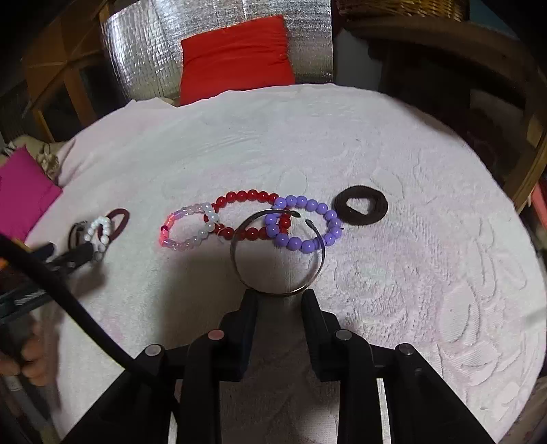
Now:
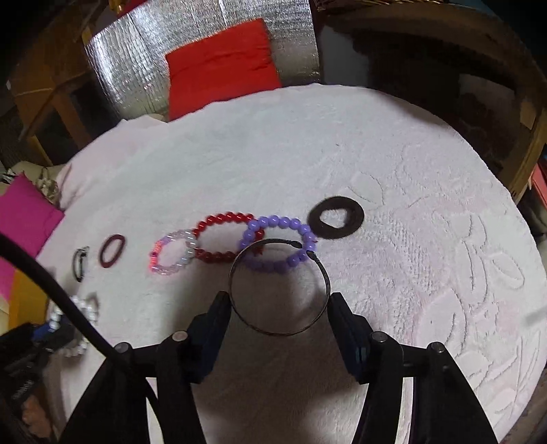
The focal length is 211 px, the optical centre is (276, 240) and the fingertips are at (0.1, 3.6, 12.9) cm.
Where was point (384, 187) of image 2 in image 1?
[404, 183]
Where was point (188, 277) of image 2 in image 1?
[204, 253]
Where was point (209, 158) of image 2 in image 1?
[228, 140]
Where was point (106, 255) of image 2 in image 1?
[108, 229]
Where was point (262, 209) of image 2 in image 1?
[287, 191]
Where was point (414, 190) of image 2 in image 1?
[430, 189]
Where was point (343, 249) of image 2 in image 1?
[369, 236]
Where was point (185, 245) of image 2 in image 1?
[202, 220]
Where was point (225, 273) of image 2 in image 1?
[247, 251]
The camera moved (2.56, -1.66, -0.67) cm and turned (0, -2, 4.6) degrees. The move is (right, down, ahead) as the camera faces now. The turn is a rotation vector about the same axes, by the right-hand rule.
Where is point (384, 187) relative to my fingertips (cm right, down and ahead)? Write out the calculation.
Match in image 1: (404, 183)
Lens distortion: too large to triangulate
Depth by eye: about 18.5 cm
Right of the camera: about 10.7 cm
Down from the camera: about -5.3 cm
From the fingertips = (right, down, depth) - fingertips = (10.7, -5.3, 18.5) - (0.1, 3.6, 12.9) = (10.6, -8.9, 5.6) cm
Is that point where the fingertips would close? no
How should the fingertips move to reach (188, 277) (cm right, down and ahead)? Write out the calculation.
Match in image 1: (204, 253)
Lens distortion: too large to triangulate
Depth by eye: about 16.2 cm
Right of the camera: about -7.3 cm
Down from the camera: about 3.0 cm
From the fingertips = (right, down, depth) - fingertips = (-7.3, 3.0, 16.2) - (0.1, 3.6, 12.9) = (-7.4, -0.6, 3.3) cm
Is that point where the fingertips would close? no
